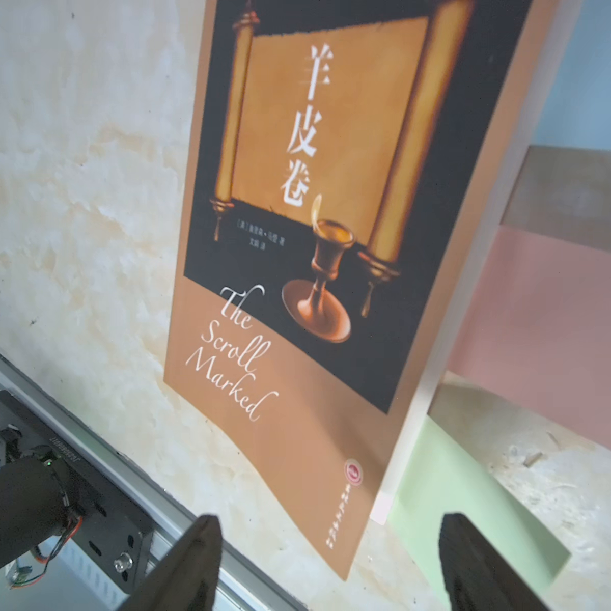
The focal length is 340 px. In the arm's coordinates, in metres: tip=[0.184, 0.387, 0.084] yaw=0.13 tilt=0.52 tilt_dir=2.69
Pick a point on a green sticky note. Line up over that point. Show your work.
Green sticky note: pixel (431, 476)
Where the gripper would land: (390, 443)
Offset right in the picture ≈ 0.014 m
Offset up in the picture ≈ -0.020 m
Picture right, in the arm's axes = (cos(yaw), sin(yaw)) = (cos(0.13), sin(0.13)) = (0.992, 0.130)
Picture up, in the arm's axes = (-sin(yaw), cos(yaw)) = (-0.130, 0.992)
Move = offset right × picture right + offset up × picture up = 0.014 × (0.992, 0.130) + (-0.020) × (-0.130, 0.992) = (0.016, -0.018) m
Target = tip + move = (0.184, 0.387) + (0.016, -0.018) = (0.200, 0.369) m
Distance to move = √(0.016² + (-0.018)²) = 0.024 m
Lined up before moving (within 0.02 m)? 0.024 ≥ 0.02, so no
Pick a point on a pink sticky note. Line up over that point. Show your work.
Pink sticky note: pixel (584, 332)
Where the gripper would land: (390, 443)
Offset right in the picture ≈ 0.061 m
Offset up in the picture ≈ 0.041 m
Picture right, in the arm's axes = (cos(yaw), sin(yaw)) = (cos(0.13), sin(0.13)) = (0.992, 0.130)
Picture up, in the arm's axes = (-sin(yaw), cos(yaw)) = (-0.130, 0.992)
Move = offset right × picture right + offset up × picture up = 0.061 × (0.992, 0.130) + 0.041 × (-0.130, 0.992) = (0.055, 0.049) m
Target = tip + move = (0.184, 0.387) + (0.055, 0.049) = (0.239, 0.436) m
Distance to move = √(0.055² + 0.049²) = 0.074 m
Lined up before moving (within 0.02 m)? 0.074 ≥ 0.02, so no
